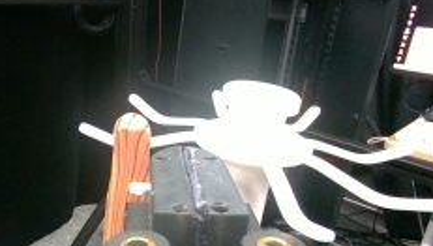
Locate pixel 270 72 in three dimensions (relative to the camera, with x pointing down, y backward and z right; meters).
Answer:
(-0.242, -2.074, 0.252)

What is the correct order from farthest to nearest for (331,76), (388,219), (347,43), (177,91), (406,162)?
(388,219) > (331,76) > (347,43) > (177,91) > (406,162)

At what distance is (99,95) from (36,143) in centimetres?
31.7

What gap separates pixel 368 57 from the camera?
151.5 centimetres

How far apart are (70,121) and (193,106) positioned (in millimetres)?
460

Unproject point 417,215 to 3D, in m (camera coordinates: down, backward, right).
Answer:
(0.414, -1.951, 0.879)

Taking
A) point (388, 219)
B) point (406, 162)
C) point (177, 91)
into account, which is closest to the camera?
point (406, 162)

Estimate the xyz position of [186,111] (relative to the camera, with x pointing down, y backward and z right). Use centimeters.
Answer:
(-3.7, -137.5, -10.4)

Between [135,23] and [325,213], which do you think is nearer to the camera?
[135,23]

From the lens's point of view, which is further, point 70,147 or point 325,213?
point 325,213

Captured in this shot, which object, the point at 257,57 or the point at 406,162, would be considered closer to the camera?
the point at 406,162

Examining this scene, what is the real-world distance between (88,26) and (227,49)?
0.502m

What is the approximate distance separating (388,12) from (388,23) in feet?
0.121

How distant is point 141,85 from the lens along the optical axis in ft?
4.866

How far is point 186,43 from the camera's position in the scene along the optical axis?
1663mm

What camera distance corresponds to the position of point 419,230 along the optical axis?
6.429 ft

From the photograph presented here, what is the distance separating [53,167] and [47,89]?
0.983ft

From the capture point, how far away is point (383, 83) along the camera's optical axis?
5.811 ft

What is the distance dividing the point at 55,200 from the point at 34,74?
49.8 cm

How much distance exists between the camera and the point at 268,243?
7.5cm

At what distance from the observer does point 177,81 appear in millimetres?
1721

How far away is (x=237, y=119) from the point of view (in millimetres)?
132

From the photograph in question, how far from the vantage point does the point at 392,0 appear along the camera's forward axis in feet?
4.718
